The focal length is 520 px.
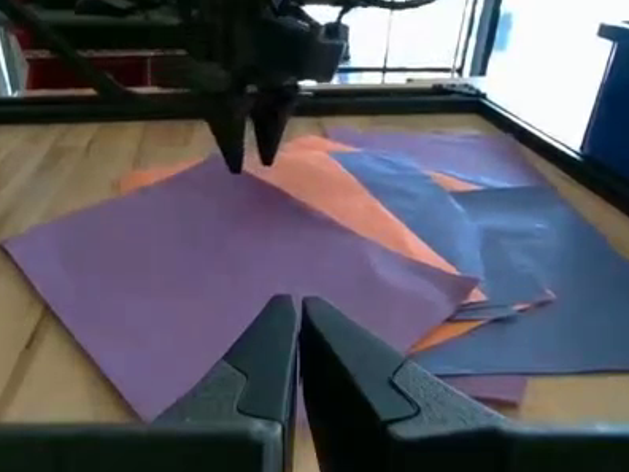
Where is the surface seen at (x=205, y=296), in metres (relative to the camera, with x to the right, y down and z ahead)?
(-0.077, 0.043, 0.358)

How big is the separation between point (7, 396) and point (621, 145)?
617 mm

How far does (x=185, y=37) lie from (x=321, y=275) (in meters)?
0.703

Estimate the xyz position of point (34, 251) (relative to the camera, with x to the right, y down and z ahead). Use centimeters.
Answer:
(-22.7, 1.3, 39.3)

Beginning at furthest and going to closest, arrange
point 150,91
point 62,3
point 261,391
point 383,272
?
point 62,3 → point 150,91 → point 383,272 → point 261,391

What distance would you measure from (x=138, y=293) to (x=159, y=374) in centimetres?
8.4

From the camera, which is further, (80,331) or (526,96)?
(526,96)

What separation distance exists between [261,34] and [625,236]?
13.94 inches

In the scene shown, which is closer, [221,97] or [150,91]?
[221,97]

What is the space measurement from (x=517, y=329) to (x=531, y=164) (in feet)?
1.020

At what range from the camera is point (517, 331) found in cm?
35.1

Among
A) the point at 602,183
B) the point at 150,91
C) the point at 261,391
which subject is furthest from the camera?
the point at 150,91

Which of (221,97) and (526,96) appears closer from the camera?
(221,97)

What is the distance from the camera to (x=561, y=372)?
0.321 m

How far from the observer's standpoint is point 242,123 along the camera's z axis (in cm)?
43.8

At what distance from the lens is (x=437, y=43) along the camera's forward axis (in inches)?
149.96

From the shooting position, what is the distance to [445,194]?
52.1cm

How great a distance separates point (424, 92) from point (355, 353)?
786 mm

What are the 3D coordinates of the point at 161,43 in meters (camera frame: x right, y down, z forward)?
(-0.284, -0.356, 0.924)

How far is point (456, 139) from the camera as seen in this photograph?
674 mm

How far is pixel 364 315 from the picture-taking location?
1.157 ft

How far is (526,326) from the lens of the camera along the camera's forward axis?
0.355m

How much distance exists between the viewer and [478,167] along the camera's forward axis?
23.35 inches
